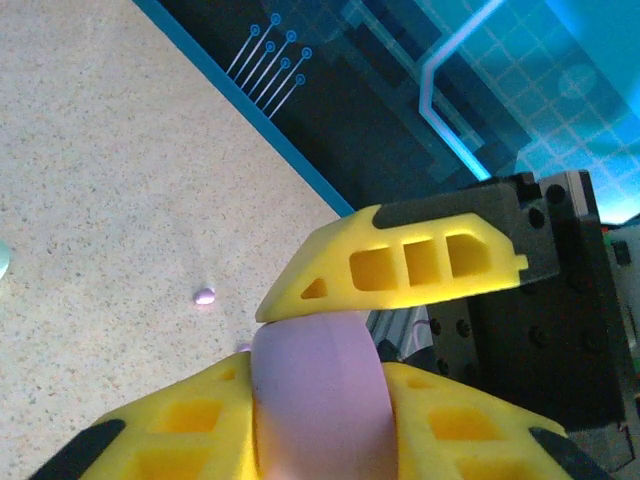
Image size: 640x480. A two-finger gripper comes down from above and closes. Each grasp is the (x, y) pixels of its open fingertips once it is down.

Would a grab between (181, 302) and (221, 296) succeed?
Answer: Yes

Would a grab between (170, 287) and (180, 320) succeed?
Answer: No

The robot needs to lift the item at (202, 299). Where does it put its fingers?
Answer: [[197, 283], [207, 314]]

